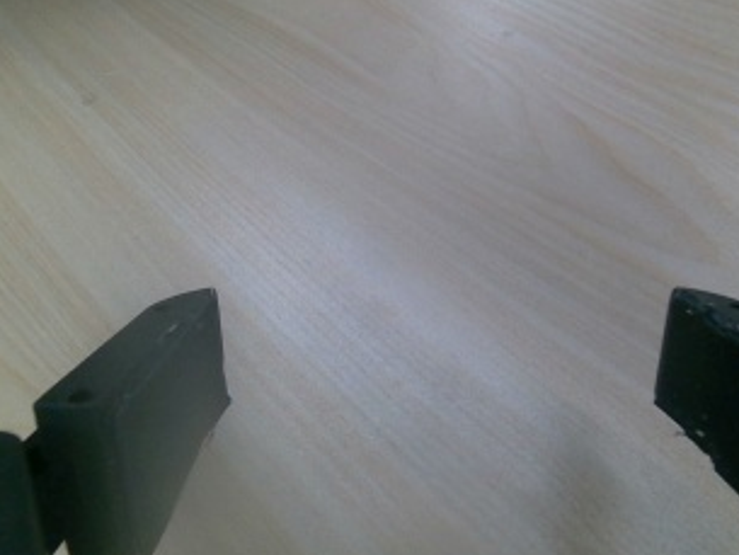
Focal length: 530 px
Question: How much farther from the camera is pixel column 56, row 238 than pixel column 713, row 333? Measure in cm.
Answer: 9.0

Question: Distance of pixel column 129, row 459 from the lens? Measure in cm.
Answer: 6.8

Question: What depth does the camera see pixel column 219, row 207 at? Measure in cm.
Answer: 17.0

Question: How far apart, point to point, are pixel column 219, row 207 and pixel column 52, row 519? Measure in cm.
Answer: 11.7

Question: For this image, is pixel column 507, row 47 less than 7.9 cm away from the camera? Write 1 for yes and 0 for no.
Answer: 0

